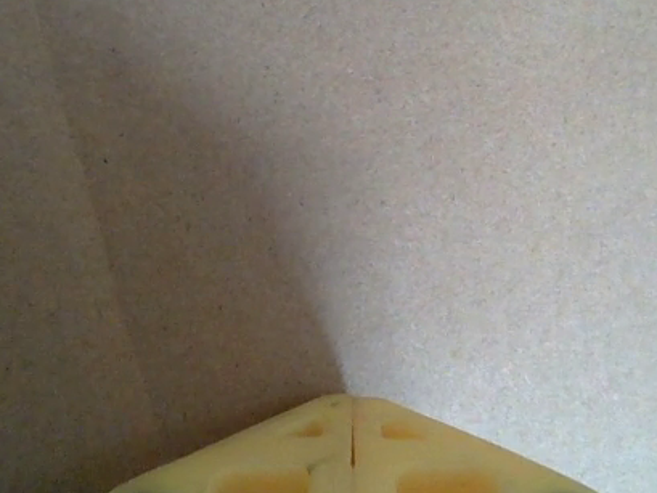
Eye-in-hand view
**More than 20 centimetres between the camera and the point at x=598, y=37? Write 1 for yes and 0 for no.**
0

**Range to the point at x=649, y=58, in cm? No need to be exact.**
12 centimetres

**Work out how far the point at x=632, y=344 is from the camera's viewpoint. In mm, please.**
138 millimetres

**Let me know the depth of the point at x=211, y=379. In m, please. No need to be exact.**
0.09 metres

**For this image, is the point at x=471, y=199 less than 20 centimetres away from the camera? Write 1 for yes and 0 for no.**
1

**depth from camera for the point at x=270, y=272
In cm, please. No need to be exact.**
9 centimetres

